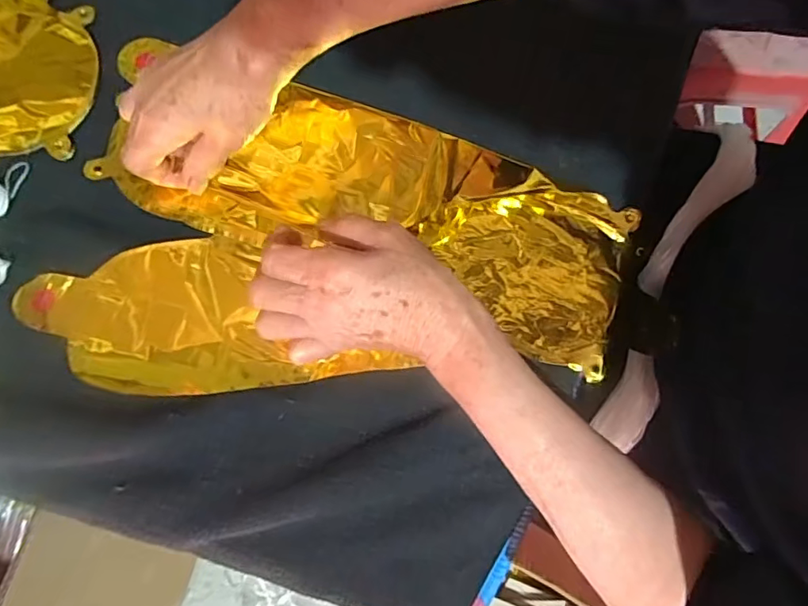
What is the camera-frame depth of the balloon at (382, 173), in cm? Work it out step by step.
Edges: (13, 296), (621, 272)
True span across the line of sight ≈ 43.2 cm
Span in pixels = √((621 - 13)² + (296 - 272)²) = 608 px
Focal length ≈ 520 px
Depth = focal length · true span / span in pixels = 520 · 43.2 / 608 = 36.9 cm
